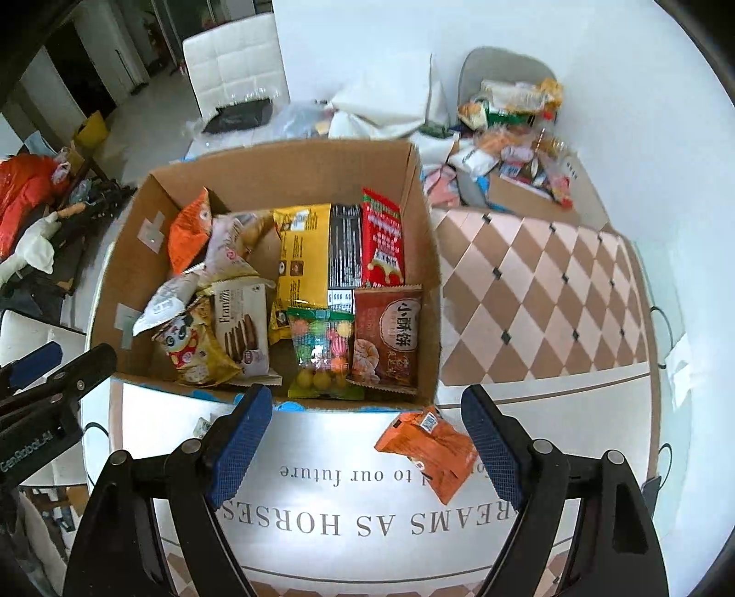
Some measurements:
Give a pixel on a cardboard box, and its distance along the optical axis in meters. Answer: (425, 257), 0.23 meters
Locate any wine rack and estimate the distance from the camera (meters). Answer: I'd need a view that shows the wine rack, and this one doesn't.
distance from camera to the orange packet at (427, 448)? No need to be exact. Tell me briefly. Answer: The z-distance from the camera to the orange packet at (427, 448) is 0.24 meters.
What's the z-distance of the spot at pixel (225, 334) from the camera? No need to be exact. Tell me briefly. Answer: The camera sees the spot at pixel (225, 334) at a depth of 0.27 meters.
